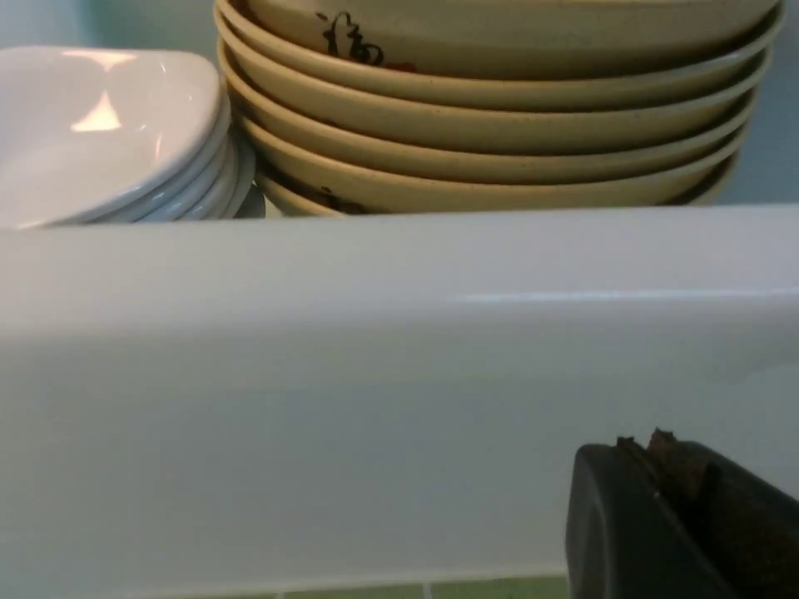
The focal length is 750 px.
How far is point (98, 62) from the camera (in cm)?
31.2
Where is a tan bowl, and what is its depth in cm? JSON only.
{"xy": [680, 84], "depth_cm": 24.5}
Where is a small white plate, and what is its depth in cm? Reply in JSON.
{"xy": [51, 130], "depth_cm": 30.6}
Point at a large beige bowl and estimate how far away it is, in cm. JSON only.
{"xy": [462, 38], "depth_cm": 24.4}
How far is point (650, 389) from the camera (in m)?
0.170
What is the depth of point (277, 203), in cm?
31.3
